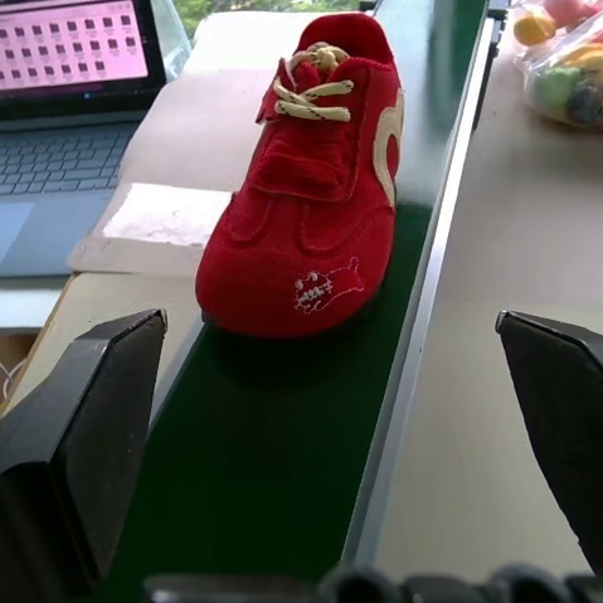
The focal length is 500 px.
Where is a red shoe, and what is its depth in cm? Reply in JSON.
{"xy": [296, 257], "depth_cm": 17.1}
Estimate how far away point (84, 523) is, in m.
0.06
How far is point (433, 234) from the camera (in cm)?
19.8
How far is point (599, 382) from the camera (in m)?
0.07
